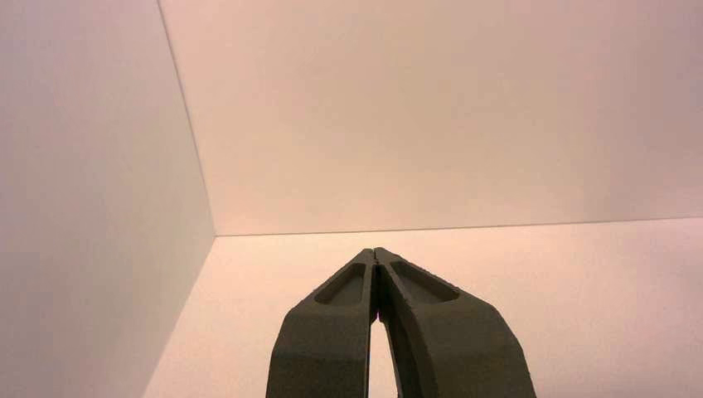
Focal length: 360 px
(1) What's the as-the-crow-flies distance from the point at (x=392, y=159) to the point at (x=307, y=69)? (Unit: cm) A rough figure will do. Tell me briefly.
Solution: 22cm or so.
(2) Need the farther of the point at (x=108, y=326) and the point at (x=147, y=137) from the camera. Tell me briefly.
Solution: The point at (x=147, y=137) is deeper.
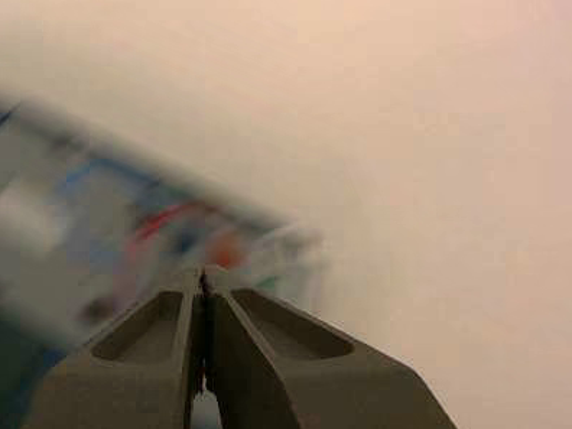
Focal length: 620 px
(3) What's the as-the-crow-flies distance from the point at (x=405, y=117) to the point at (x=559, y=231)? (Unit: cm) A rough figure will do. Tell me briefly.
Solution: 12cm or so.
(4) Need the farther of the point at (x=396, y=241) and the point at (x=253, y=337) from the camera. Tell me briefly.
Solution: The point at (x=396, y=241) is deeper.
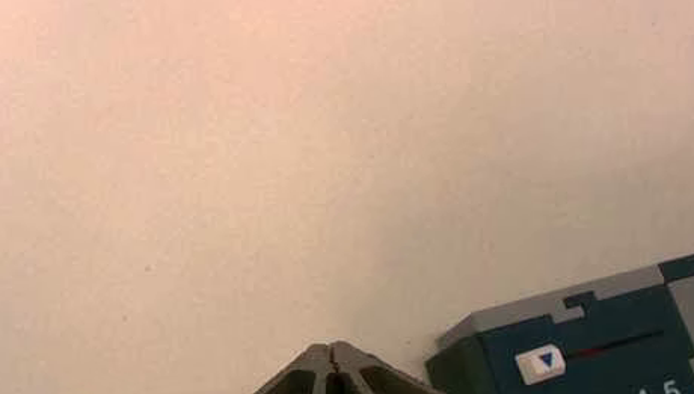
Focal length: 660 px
(5) What's the as-the-crow-flies distance from the point at (x=169, y=85) to the point at (x=654, y=130)? (Unit: cm) A rough figure will do. Tell me briefly.
Solution: 33cm or so.
